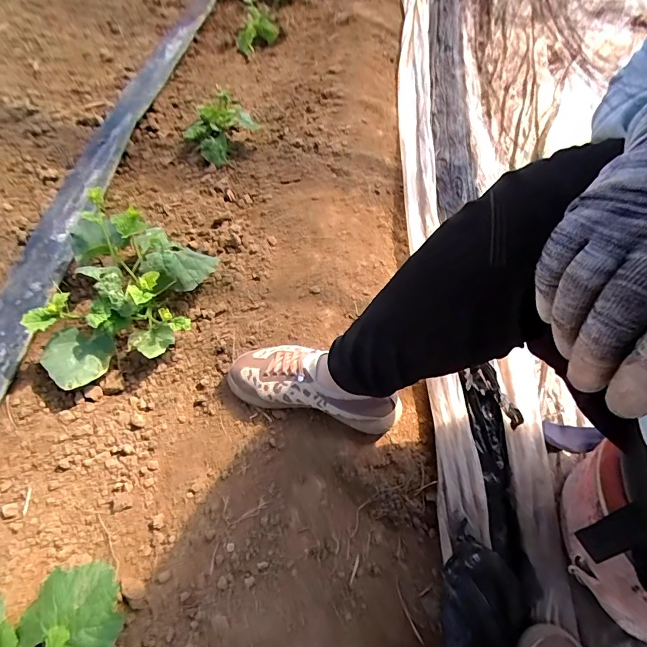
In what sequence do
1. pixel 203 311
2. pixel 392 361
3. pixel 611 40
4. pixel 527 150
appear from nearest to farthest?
pixel 392 361
pixel 203 311
pixel 527 150
pixel 611 40

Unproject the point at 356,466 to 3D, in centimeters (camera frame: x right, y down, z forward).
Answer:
(4.5, 19.6, 55.8)

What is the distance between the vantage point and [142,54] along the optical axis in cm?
109.0

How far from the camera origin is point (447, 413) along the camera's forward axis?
60.6 centimetres

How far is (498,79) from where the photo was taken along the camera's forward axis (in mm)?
1158

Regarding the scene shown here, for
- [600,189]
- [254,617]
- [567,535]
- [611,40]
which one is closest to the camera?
[600,189]

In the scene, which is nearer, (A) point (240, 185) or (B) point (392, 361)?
(B) point (392, 361)

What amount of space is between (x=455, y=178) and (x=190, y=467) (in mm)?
763

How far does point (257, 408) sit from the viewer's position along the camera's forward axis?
0.587m

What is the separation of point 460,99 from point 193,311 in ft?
2.868

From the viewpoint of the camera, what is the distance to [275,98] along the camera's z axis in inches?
39.86

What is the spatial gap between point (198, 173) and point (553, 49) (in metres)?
1.101

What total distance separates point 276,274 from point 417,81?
0.709 metres

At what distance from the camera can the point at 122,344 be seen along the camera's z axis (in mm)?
692

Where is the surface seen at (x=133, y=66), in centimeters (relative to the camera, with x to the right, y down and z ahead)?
(-50.0, -67.4, 107.9)

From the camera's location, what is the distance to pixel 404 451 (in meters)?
0.586

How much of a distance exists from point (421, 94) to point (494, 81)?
0.888ft

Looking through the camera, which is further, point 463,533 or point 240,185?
point 240,185

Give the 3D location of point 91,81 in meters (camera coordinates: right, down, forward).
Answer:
(-0.598, -0.624, 1.057)

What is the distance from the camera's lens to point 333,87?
98.9cm

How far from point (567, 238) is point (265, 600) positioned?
19.20 inches

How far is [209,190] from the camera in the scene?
871 millimetres

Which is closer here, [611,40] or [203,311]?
[203,311]
